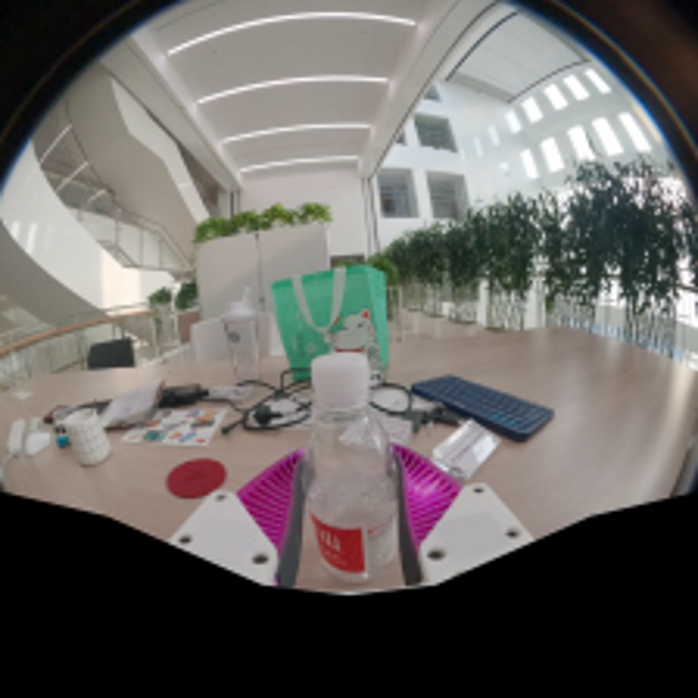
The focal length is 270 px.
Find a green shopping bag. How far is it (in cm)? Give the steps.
Position in the image: (344, 310)
Edge pixels: (281, 328), (383, 322)
Apparent size = √((383 - 281)² + (328 - 322)²) = 102 px
Physical size ≈ 23.8 cm
Depth = focal length × physical size / apparent size = 270 × 23.8 / 102 = 63.0 cm
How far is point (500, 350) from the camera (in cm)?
76.6
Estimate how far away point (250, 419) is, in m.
0.45
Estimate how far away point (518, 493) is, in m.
0.21
